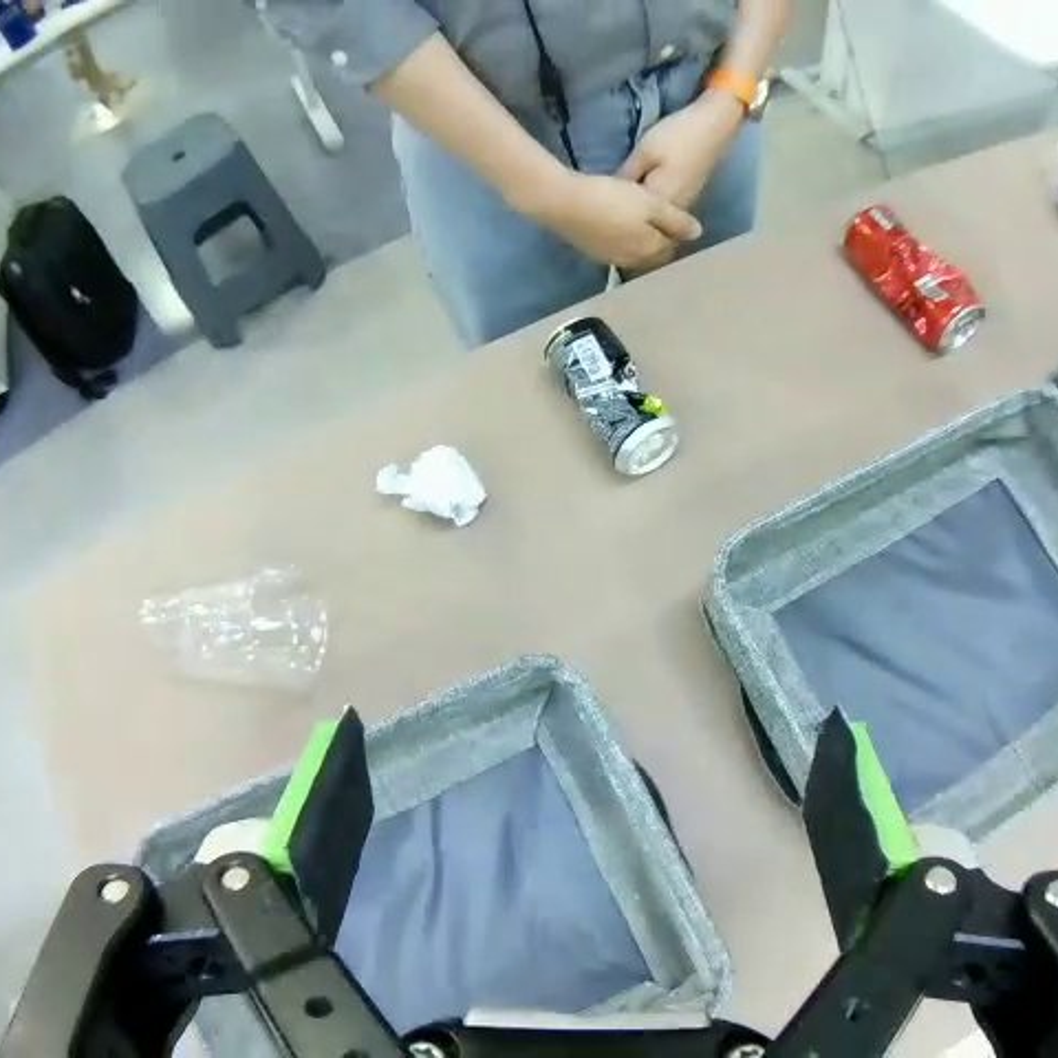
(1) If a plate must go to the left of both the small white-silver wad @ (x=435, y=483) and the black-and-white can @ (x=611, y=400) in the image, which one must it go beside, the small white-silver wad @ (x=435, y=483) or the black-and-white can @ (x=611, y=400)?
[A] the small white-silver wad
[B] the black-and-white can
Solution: [A] the small white-silver wad
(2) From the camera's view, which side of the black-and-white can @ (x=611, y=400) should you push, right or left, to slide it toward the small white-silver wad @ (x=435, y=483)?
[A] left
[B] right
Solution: [B] right
